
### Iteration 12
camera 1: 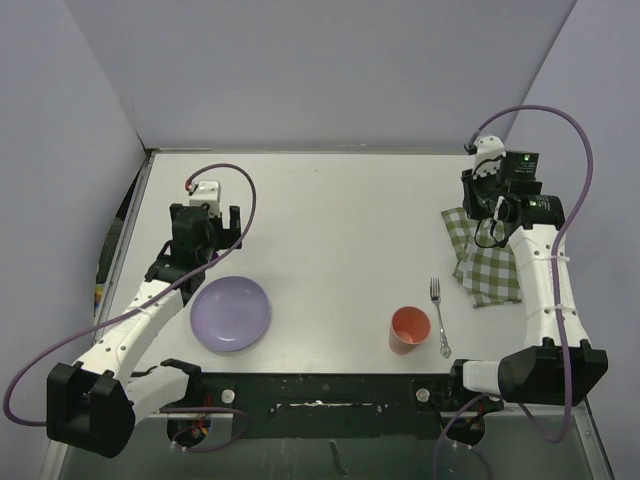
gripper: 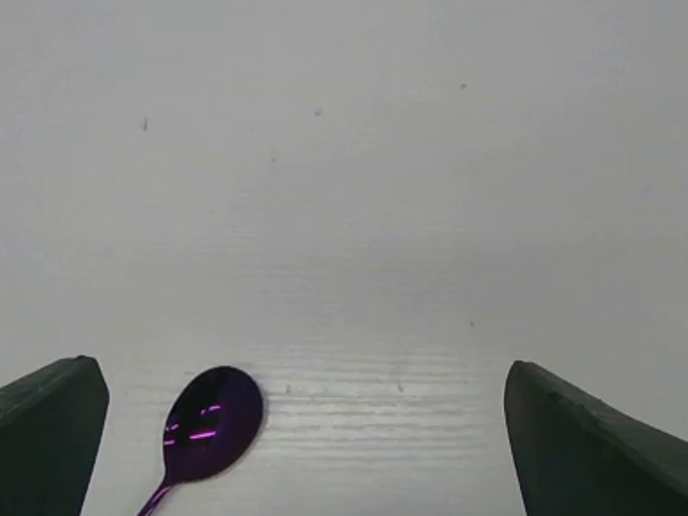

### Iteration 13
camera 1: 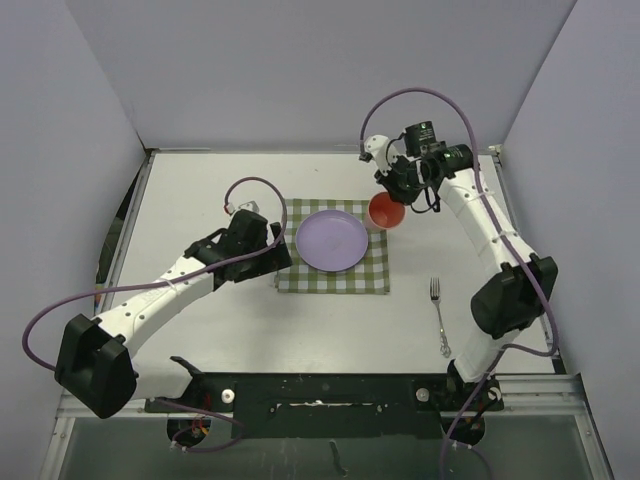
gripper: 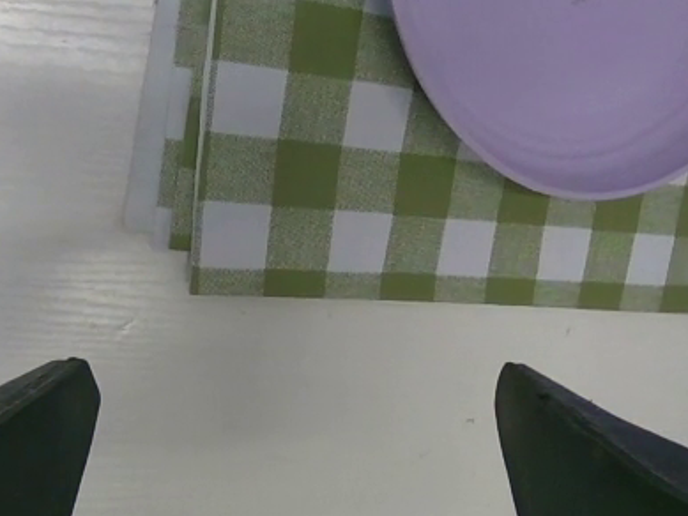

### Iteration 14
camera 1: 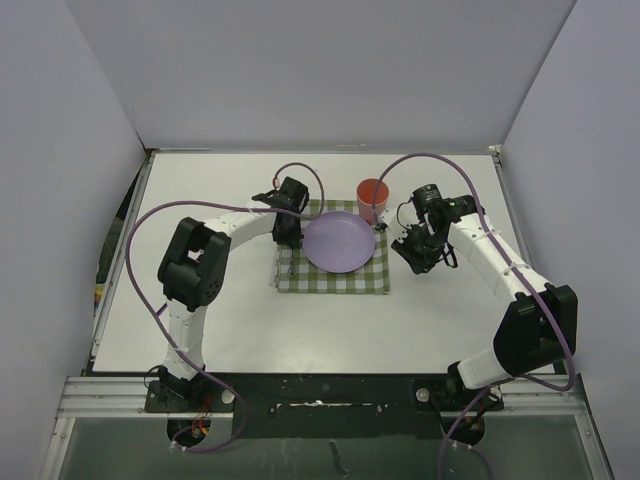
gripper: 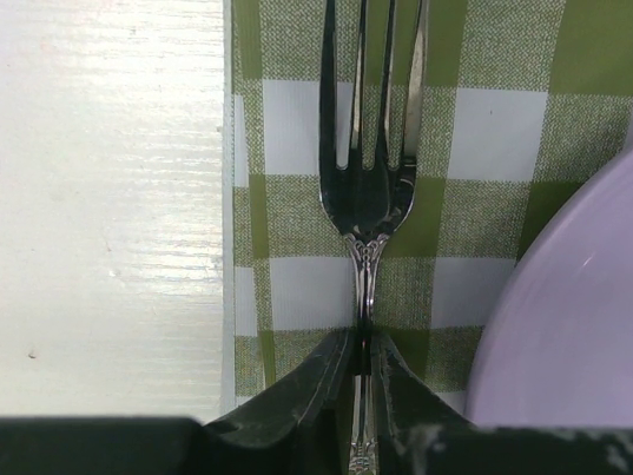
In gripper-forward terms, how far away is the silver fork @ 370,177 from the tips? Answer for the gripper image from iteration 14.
19 millimeters

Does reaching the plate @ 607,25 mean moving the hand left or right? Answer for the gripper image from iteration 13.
Right

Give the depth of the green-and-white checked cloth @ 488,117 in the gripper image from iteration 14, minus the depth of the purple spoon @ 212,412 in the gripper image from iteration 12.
-180 millimeters

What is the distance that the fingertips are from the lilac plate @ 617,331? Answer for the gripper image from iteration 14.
85 millimeters

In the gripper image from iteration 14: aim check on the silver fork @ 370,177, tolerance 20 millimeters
No

